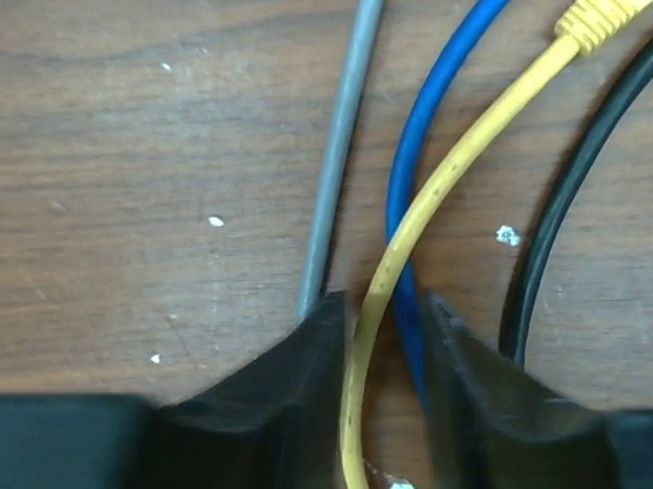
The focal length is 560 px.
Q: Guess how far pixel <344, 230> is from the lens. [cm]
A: 15.6 centimeters
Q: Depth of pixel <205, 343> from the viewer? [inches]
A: 6.8 inches
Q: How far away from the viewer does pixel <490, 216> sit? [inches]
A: 5.8 inches
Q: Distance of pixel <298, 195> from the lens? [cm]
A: 15.6 centimeters
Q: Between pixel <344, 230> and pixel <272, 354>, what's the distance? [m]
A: 0.061 meters
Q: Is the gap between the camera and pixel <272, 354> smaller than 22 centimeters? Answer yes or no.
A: yes
